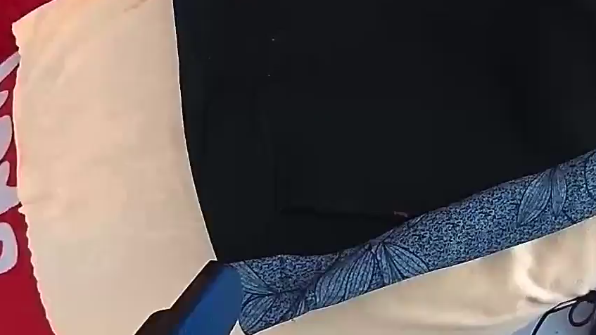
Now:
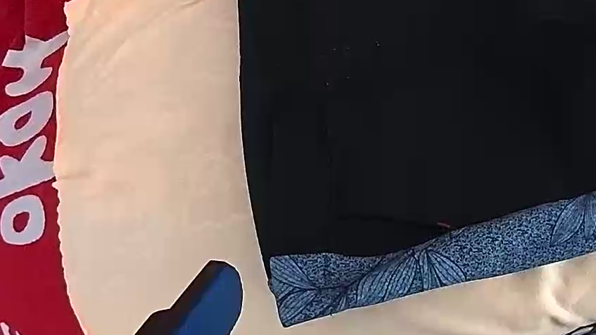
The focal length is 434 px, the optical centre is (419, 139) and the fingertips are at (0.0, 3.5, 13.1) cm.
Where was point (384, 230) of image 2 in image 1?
[336, 225]
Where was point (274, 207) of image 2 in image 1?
[223, 212]
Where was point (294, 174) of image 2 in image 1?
[239, 175]
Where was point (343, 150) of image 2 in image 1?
[287, 144]
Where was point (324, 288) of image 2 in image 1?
[282, 292]
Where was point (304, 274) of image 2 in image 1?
[261, 280]
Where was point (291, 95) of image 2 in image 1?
[230, 91]
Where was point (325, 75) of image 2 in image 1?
[264, 67]
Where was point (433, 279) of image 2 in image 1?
[393, 273]
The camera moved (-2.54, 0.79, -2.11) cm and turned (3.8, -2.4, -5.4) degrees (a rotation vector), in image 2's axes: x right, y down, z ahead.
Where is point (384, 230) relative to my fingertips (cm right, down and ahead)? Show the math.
In image 1: (336, 225)
Lens distortion: small
With the camera's turn undone = (336, 225) rotated by (-3.8, 2.4, 5.4) degrees = (344, 247)
Disparity in x = 344 - 384 = -40 px
Pixels from centre = 344 - 419 = -75 px
Depth = (focal length * move right - pixels from centre * move ahead) / disparity = (434 * (-2.54) - (-75) * (-2.11)) / (-40) = (-1102.36 - 158.25) / (-40) = -1260.61 / (-40) = 31.5 cm
Right of the camera = (x - centre x) * depth / focal length = (384 - 419) * 31.5 / 434 = -2.5 cm
Down from the camera = (y - centre y) * depth / focal length = (230 - 139) * 31.5 / 434 = 6.6 cm
From the fingertips = (right, down, depth) - fingertips = (-2.5, 6.6, 31.5) - (0.0, 3.5, 13.1) = (-2.5, 3.1, 18.4) cm
Between the fingers? no
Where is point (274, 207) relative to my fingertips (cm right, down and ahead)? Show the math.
In image 1: (223, 212)
Lens distortion: too large to triangulate
Estimated depth ≈ 31.0 cm
Right of the camera ≈ -10.8 cm
Down from the camera ≈ 5.1 cm
From the fingertips = (right, down, depth) - fingertips = (-10.8, 5.1, 31.0) - (0.0, 3.5, 13.1) = (-10.8, 1.6, 17.9) cm
Between the fingers? no
